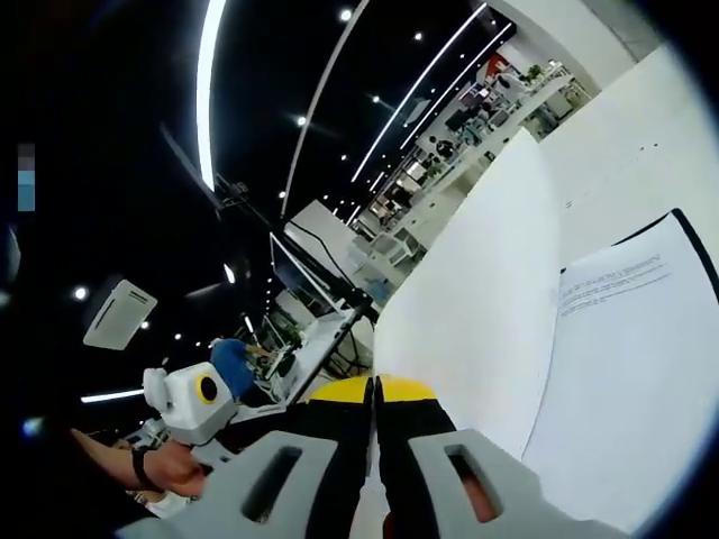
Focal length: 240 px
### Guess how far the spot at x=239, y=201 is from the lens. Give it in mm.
The spot at x=239, y=201 sits about 619 mm away.

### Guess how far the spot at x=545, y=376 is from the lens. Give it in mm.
The spot at x=545, y=376 sits about 156 mm away.

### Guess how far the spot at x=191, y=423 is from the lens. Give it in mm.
The spot at x=191, y=423 sits about 123 mm away.

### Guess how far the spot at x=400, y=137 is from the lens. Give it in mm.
The spot at x=400, y=137 sits about 5307 mm away.

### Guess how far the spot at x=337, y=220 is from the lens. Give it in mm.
The spot at x=337, y=220 sits about 4859 mm away.

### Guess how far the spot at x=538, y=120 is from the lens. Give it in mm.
The spot at x=538, y=120 sits about 2638 mm away.

